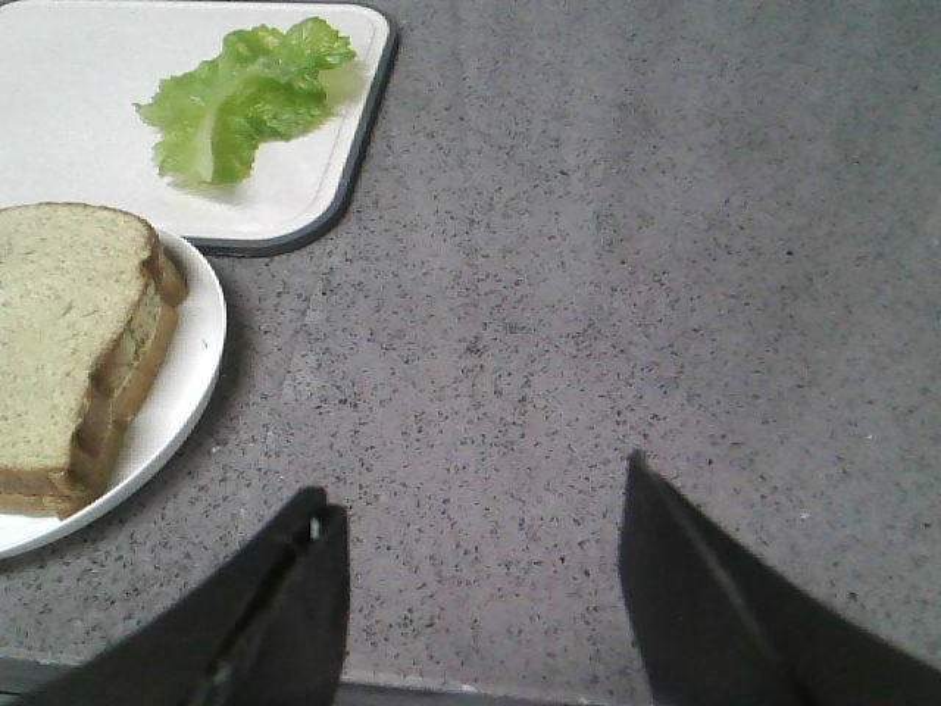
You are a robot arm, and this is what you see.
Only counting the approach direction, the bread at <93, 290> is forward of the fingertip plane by 201 mm.
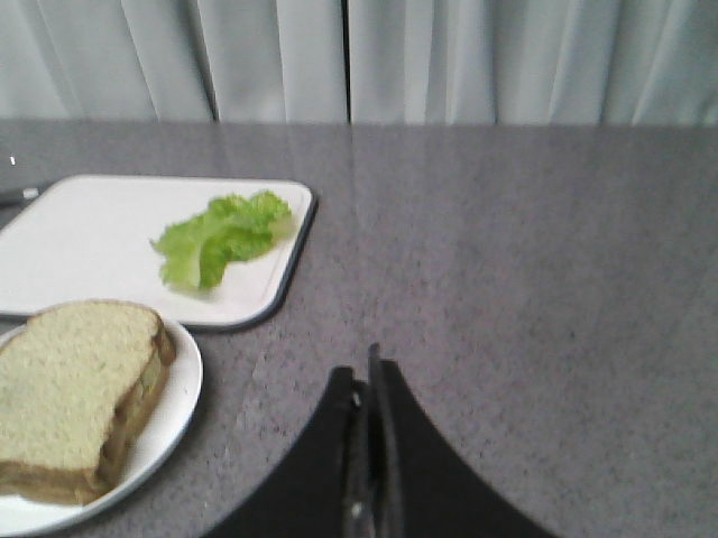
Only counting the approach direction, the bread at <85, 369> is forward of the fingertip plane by 215 mm.
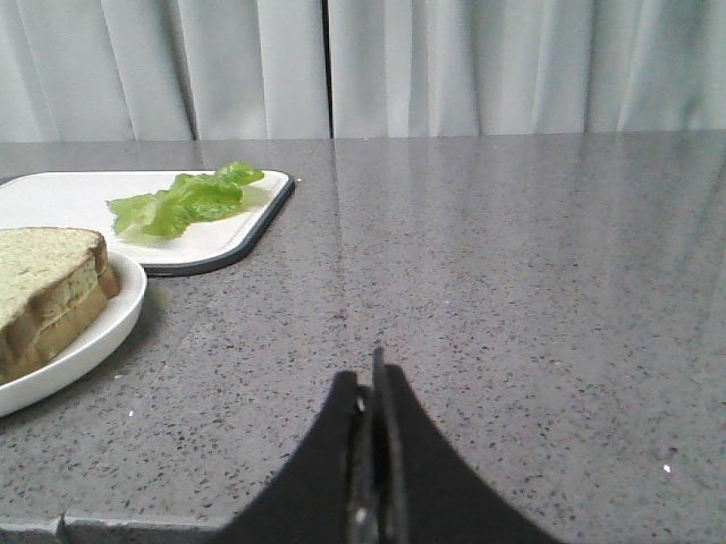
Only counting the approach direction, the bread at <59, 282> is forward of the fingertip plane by 172 mm.
